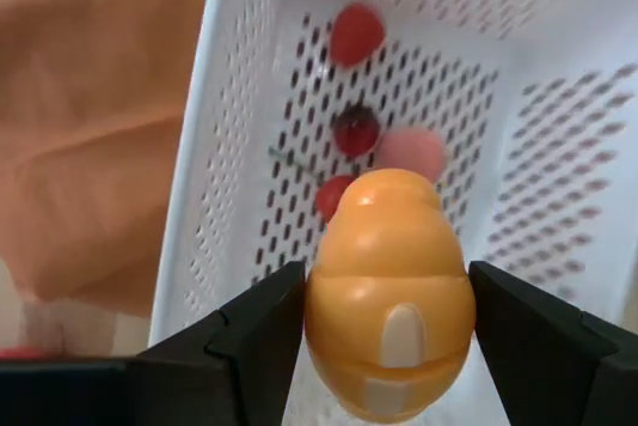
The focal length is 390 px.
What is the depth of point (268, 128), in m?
0.182
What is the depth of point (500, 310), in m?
0.087
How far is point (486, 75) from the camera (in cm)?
20.0
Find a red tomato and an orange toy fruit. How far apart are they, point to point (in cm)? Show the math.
Red tomato: pixel (330, 192), depth ≈ 18.4 cm
Orange toy fruit: pixel (388, 294), depth ≈ 8.4 cm
Gap in the image plane ≈ 3.4 cm
Depth gap = 18.4 - 8.4 = 10.0 cm
Total distance = √(gap in the image plane² + depth gap²) = √(3.4² + 10.0²) = 10.6 cm
